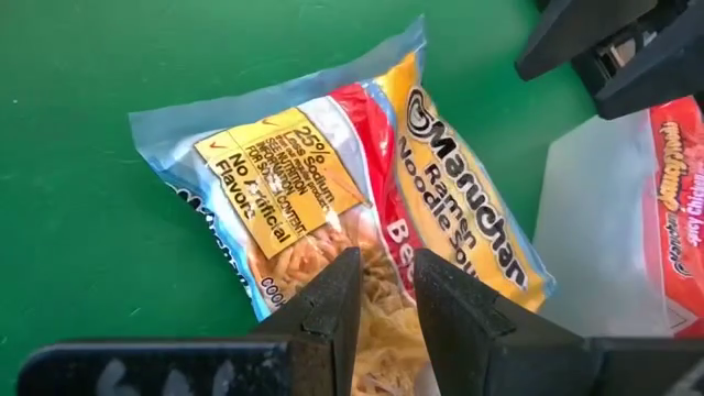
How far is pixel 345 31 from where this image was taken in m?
0.171

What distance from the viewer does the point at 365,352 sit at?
0.335ft

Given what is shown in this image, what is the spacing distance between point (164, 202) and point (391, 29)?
0.484 feet

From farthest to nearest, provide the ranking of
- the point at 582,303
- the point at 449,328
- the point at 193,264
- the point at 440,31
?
the point at 440,31, the point at 582,303, the point at 193,264, the point at 449,328

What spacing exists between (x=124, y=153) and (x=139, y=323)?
0.049 metres

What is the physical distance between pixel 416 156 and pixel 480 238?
0.040 metres

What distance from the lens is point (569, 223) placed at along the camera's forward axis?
0.658 feet

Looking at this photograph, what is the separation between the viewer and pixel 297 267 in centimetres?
9.3

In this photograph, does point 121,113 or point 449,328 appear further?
point 121,113

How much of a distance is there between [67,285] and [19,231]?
0.057 feet

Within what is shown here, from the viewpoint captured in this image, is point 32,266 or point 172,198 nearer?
point 32,266

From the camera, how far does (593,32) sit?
5.48 inches

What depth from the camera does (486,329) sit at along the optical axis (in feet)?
0.201

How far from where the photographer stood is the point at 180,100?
11.8 centimetres

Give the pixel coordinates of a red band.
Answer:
(384, 184)

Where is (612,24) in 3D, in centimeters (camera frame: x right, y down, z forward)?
(10.2, -7.0, 14.0)

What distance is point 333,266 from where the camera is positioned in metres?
0.090

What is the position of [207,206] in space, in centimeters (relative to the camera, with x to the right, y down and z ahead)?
(-3.8, 0.1, 9.1)
